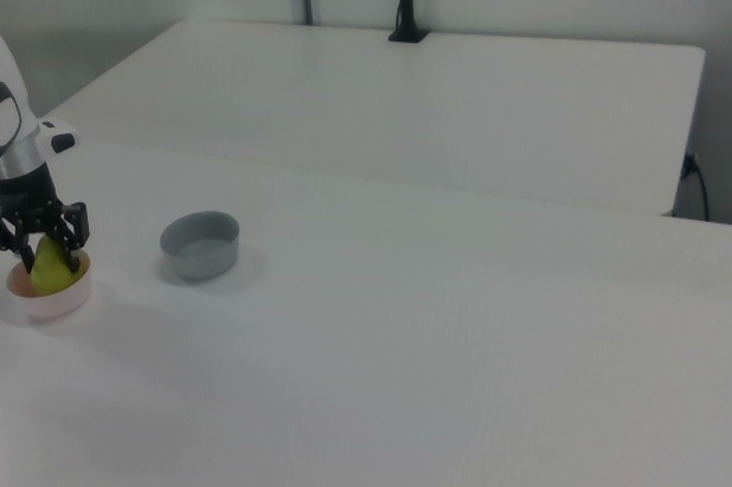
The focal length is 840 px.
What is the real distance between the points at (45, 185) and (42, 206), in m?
0.034
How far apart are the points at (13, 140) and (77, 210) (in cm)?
13.4
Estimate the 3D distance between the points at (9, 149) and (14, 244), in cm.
17.9
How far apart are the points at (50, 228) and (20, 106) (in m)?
0.183
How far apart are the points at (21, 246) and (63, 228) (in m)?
0.066
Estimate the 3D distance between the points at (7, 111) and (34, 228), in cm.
21.9
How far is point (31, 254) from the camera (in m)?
1.205
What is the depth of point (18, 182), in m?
1.085
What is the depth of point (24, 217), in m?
1.145
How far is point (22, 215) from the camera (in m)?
1.143
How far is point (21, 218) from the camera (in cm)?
113.9
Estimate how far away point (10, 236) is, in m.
1.191
